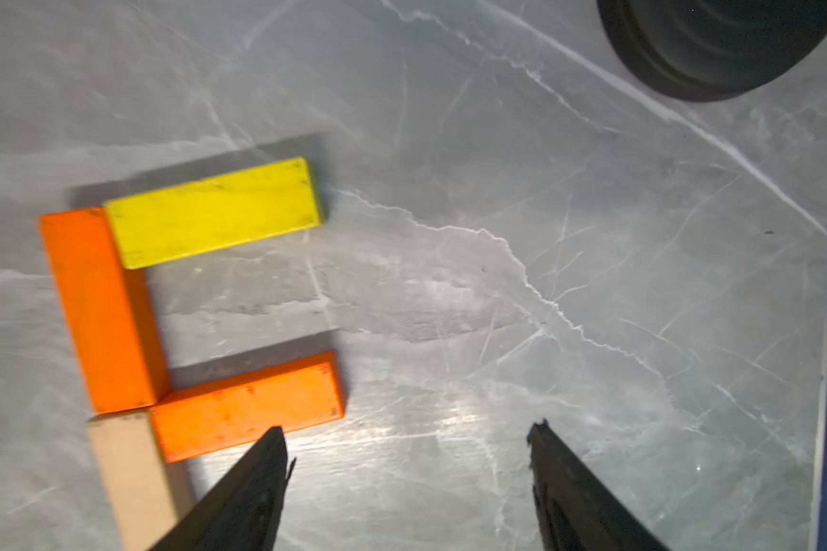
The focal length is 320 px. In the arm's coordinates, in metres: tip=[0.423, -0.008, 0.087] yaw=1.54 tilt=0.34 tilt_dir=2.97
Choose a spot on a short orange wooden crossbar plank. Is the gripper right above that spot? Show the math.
Short orange wooden crossbar plank: pixel (214, 416)
Where the gripper would land: (404, 344)
Offset right in the picture ~ -0.094 m
Offset up in the picture ~ -0.028 m
Picture right, in the arm's axes = (cos(yaw), sin(yaw)) = (cos(1.54), sin(1.54)) = (0.031, 1.000)
Picture up, in the arm's axes = (-sin(yaw), cos(yaw)) = (-1.000, 0.031)
Move = offset right * picture right + offset up * picture up = -0.094 * (0.031, 1.000) + (-0.028) * (-1.000, 0.031) = (0.025, -0.095) m
New position = tip + move = (0.423, -0.008) + (0.025, -0.095) = (0.448, -0.103) m
Length of the move = sqrt(0.025**2 + (-0.095)**2) = 0.098 m
Lined up (within 0.02 m)? 0.098 >= 0.02, so no
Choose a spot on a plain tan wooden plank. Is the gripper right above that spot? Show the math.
Plain tan wooden plank: pixel (147, 485)
Where the gripper would land: (404, 344)
Offset right in the picture ~ -0.129 m
Offset up in the picture ~ -0.062 m
Picture right, in the arm's axes = (cos(yaw), sin(yaw)) = (cos(1.54), sin(1.54)) = (0.031, 1.000)
Picture up, in the arm's axes = (-sin(yaw), cos(yaw)) = (-1.000, 0.031)
Move = offset right * picture right + offset up * picture up = -0.129 * (0.031, 1.000) + (-0.062) * (-1.000, 0.031) = (0.058, -0.131) m
New position = tip + move = (0.423, -0.008) + (0.058, -0.131) = (0.481, -0.139) m
Length of the move = sqrt(0.058**2 + (-0.131)**2) = 0.143 m
Lined up (within 0.02 m)? 0.143 >= 0.02, so no
